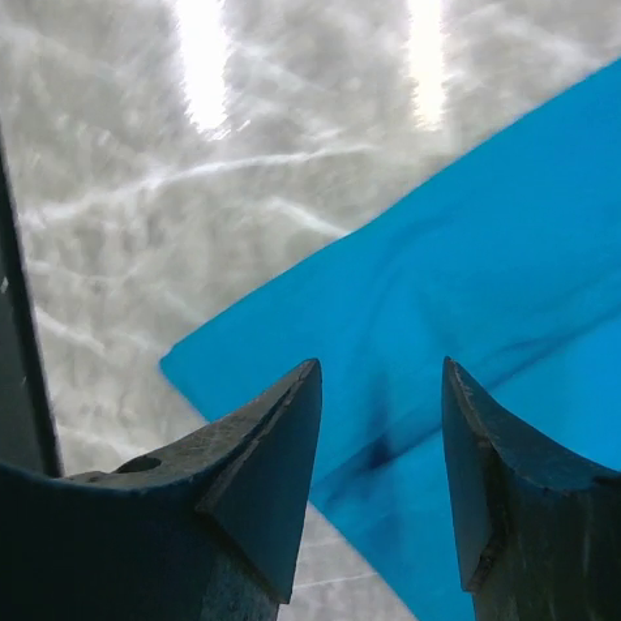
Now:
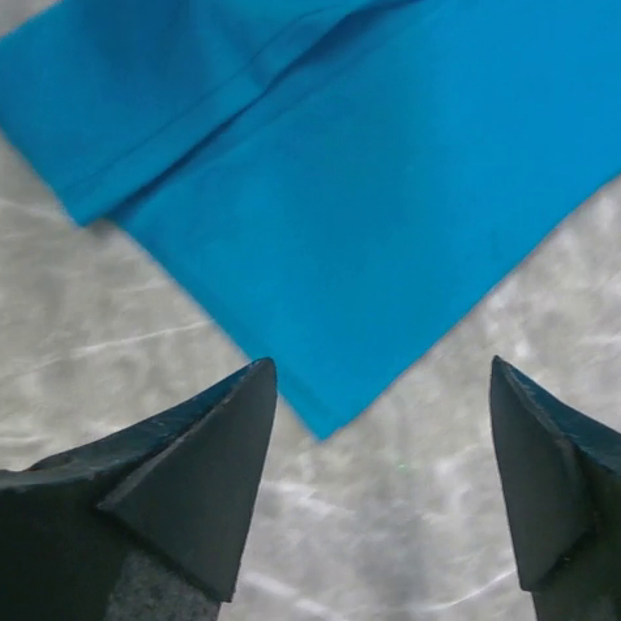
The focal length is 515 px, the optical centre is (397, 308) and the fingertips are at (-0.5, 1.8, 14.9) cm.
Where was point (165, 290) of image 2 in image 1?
[336, 546]
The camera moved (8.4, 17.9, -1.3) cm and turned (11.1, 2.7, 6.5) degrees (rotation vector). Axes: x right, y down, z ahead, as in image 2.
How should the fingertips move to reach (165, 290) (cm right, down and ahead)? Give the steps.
Same point in image 1: (336, 546)
Lens distortion: small
Corrected for the turn = (336, 546) rotated by (-11.1, -2.7, -6.5) degrees = (339, 691)
Shift in y = 691 - 290 = 401 px
Pixels from centre = 691 - 308 = 383 px
Depth = (focal length * move down - pixels from centre * move ahead) / shift = (515 * 17.9 - 383 * (-1.3)) / 401 = (9218.5 - (-497.9)) / 401 = 9716.4 / 401 = 24.2 cm
Right of the camera = (x - centre x) * depth / focal length = (165 - 397) * 24.2 / 515 = -10.9 cm
Down from the camera = (y - centre y) * depth / focal length = (290 - 308) * 24.2 / 515 = -0.8 cm
From the fingertips = (right, down, depth) - fingertips = (-10.9, -0.8, 24.2) - (-0.5, 1.8, 14.9) = (-10.4, -2.6, 9.3) cm
Would the fingertips close on that exact spot? no
